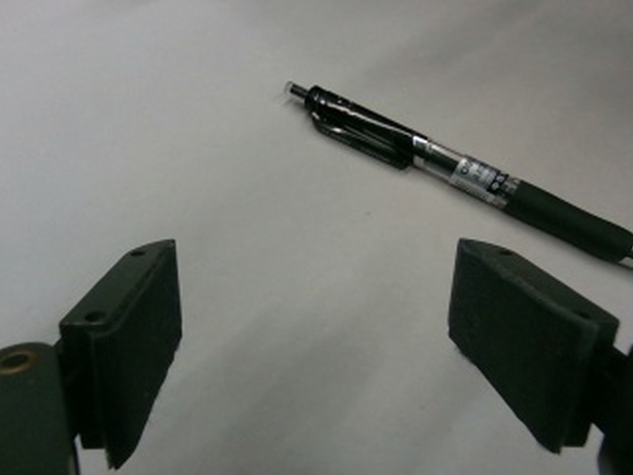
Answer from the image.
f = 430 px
[request] Estimate the extra distance from the camera to the spot at (14, 147) compared with the spot at (473, 278). Report lengths in centimeters. No need to be exact. Answer in a sentence.
[reply] Along the optical axis, the spot at (14, 147) lies beyond the spot at (473, 278) by 7 cm.
[request] Estimate the real-world distance between the spot at (14, 147) and the spot at (91, 125). Report lengths in centimeters. No need to be exact. Answer in a sentence.
[reply] The distance of the spot at (14, 147) from the spot at (91, 125) is about 3 cm.
[request] How far do you reckon the spot at (467, 88) is from the spot at (135, 282), in centimeters? No need to be exact. Answer in a sentence.
[reply] In the real scene, the spot at (467, 88) and the spot at (135, 282) are separated by 17 cm, point to point.
[request] Camera distance of the spot at (467, 88), in centimeters? No need to be exact. Answer in a sentence.
[reply] In camera coordinates, the spot at (467, 88) has a depth of 20 cm.
[request] Please estimate how far the spot at (404, 68) lies from the spot at (285, 208). Report lengths in centimeters. No need to be exact. Answer in a sentence.
[reply] From the spot at (404, 68) to the spot at (285, 208) it is 10 cm.
[request] Does the spot at (91, 125) sit beyond the 7.5 cm mark from the camera? Answer yes or no.
[reply] Yes
